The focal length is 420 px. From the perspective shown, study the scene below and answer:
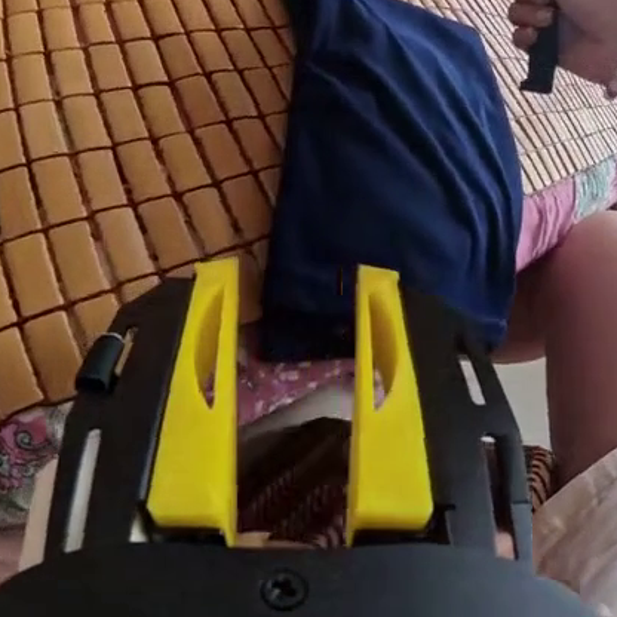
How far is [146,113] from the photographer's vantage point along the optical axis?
258 mm

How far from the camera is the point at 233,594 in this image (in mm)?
49

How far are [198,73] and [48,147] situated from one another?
0.128 metres

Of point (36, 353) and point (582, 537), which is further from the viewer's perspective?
point (582, 537)

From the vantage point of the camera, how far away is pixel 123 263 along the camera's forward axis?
0.761ft

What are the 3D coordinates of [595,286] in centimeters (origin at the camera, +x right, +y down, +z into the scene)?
(33.5, -1.8, 42.5)

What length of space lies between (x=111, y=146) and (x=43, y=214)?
2.59 inches

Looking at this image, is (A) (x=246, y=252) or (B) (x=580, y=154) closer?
(A) (x=246, y=252)

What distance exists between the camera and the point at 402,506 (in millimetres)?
66

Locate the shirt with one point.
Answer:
(390,144)

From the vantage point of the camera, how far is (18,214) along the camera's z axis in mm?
208

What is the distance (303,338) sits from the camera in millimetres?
274

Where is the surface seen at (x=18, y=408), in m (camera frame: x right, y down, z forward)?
(-0.154, 0.057, 0.190)

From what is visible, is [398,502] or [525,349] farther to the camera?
[525,349]

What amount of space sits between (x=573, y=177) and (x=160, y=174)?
53.2 cm

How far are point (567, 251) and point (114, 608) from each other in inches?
22.68

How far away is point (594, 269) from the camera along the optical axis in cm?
43.6

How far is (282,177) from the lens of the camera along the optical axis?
0.283 meters
